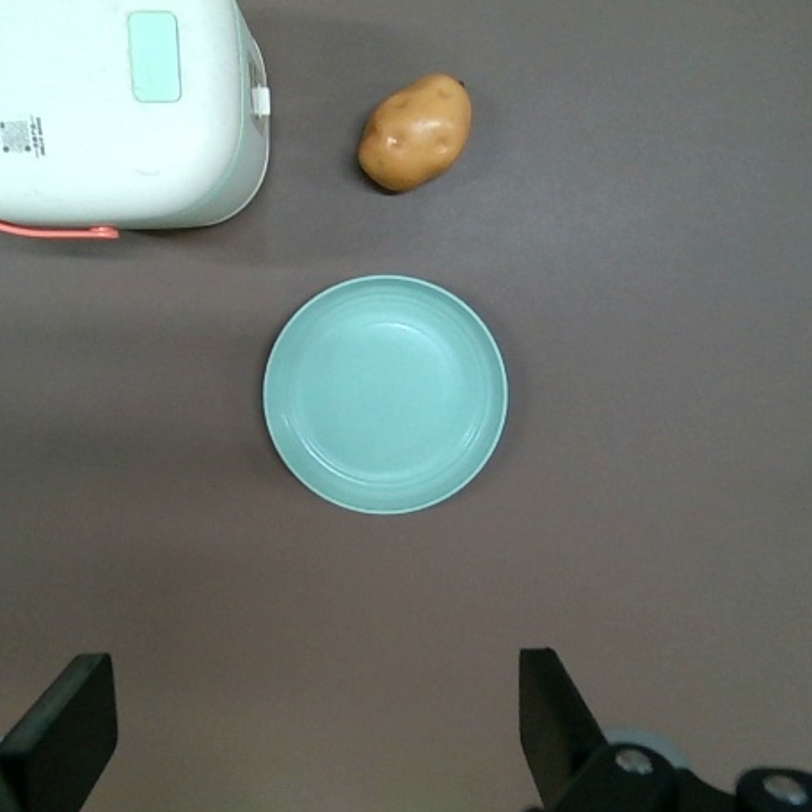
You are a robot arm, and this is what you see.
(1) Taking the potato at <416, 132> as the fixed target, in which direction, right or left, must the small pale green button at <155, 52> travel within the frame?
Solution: Right
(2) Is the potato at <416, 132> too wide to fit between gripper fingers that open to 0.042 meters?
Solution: Yep
